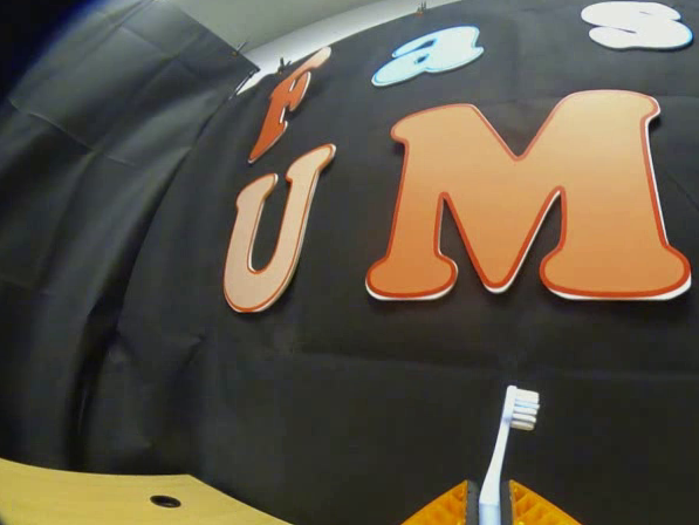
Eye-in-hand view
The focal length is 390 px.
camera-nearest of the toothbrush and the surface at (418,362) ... the toothbrush
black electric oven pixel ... not in the image
